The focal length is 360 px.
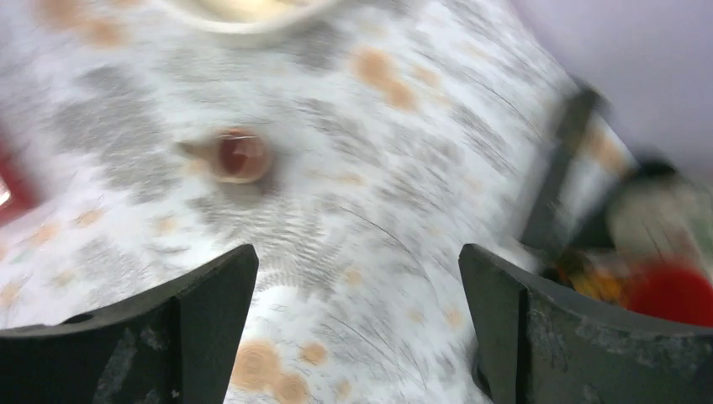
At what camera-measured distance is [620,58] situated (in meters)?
0.38

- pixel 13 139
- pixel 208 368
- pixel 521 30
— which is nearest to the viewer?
pixel 208 368

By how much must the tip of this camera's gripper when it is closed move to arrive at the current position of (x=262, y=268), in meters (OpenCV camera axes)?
(-0.091, 0.040, 0.194)

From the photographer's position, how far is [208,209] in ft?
1.10

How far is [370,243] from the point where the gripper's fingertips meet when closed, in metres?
0.22

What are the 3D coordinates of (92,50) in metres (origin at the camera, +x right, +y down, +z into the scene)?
(-0.241, -0.140, 0.324)

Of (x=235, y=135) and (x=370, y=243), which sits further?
(x=370, y=243)

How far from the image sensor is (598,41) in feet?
1.25

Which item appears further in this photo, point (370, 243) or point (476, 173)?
point (476, 173)

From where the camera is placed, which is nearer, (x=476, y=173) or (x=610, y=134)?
(x=476, y=173)

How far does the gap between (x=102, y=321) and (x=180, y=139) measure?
30.1 centimetres

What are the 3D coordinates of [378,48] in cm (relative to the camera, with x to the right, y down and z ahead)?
(2.0, -16.6, 38.1)

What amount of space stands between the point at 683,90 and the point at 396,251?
1.064ft

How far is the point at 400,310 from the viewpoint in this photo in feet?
1.21

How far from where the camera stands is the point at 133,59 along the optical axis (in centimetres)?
33.1

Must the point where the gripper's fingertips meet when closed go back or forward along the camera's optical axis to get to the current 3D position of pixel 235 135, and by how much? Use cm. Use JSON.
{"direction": "forward", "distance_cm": 11.3}

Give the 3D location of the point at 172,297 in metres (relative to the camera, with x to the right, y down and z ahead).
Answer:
(-0.046, 0.022, 0.089)

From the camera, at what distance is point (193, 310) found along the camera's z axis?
94mm

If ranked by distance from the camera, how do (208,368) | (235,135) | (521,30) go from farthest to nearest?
(521,30) > (235,135) > (208,368)

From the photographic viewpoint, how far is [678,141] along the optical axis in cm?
39.3

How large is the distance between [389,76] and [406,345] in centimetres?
27.8

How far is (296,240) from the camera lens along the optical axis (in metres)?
0.35

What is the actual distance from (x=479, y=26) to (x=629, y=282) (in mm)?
304

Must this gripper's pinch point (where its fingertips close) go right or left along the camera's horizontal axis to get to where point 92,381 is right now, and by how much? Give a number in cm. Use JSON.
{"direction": "left", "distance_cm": 4.4}

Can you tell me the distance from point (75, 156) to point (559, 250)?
0.49 meters

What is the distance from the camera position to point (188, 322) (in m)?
0.09

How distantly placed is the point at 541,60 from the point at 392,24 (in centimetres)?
18.4
